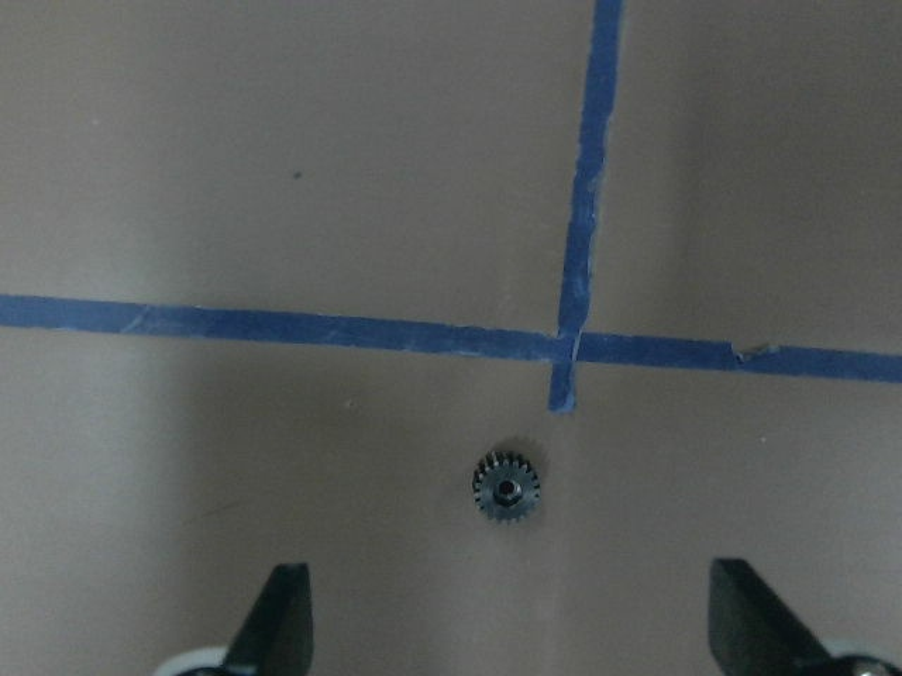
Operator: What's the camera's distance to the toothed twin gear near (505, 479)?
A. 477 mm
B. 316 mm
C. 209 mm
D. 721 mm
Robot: C. 209 mm
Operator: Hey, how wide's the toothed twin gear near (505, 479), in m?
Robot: 0.021 m
